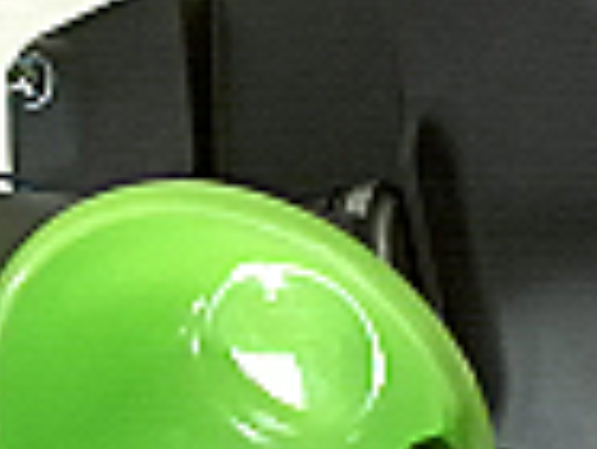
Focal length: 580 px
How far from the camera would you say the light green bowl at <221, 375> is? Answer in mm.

181mm

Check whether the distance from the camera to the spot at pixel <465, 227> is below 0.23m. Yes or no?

No

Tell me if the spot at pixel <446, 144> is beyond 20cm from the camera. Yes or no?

Yes

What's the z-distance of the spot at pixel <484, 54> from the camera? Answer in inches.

15.1in

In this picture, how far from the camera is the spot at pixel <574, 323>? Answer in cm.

34.2cm

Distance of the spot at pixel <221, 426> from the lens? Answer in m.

0.181m

